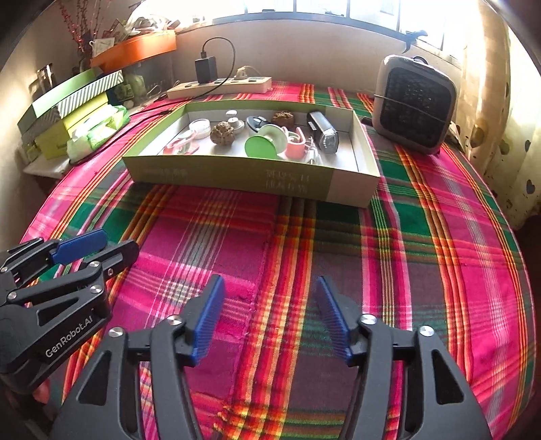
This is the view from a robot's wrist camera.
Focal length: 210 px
Input: How far into the scene is the spot at 274,213, counting from the camera (cm)?
Output: 16
Input: What is the direct line distance between the spot at 391,344 and the spot at 262,179 (cm)?
Output: 14
Input: Could you estimate how much farther the spot at 111,258 is from the camera than the spot at 391,344 (cm)?
Output: 5
